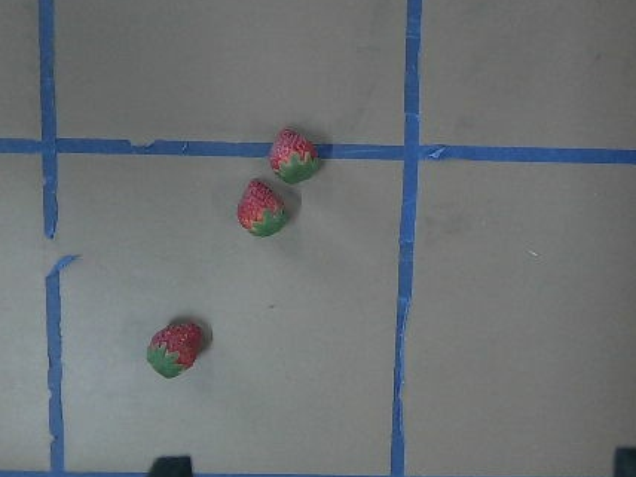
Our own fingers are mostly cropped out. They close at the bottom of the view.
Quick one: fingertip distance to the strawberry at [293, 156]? Approx. 29.6 cm.
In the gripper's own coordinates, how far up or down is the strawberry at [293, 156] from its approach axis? Up by 6.8 cm.
